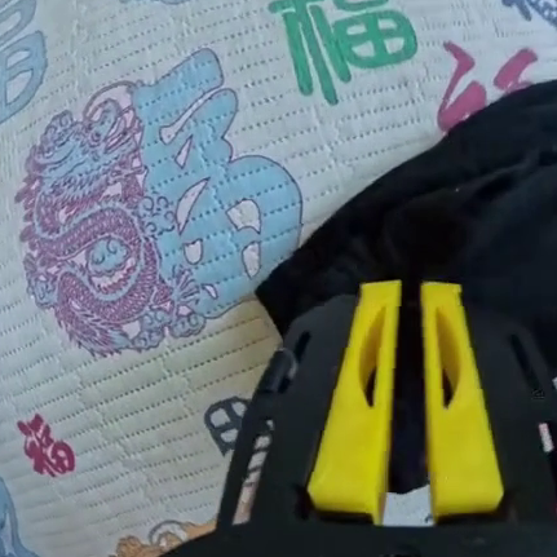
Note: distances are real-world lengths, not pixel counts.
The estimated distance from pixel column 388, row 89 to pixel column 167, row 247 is 19.2 cm.
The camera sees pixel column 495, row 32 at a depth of 23.3 cm.
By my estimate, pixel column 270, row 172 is 24.5 cm from the camera.
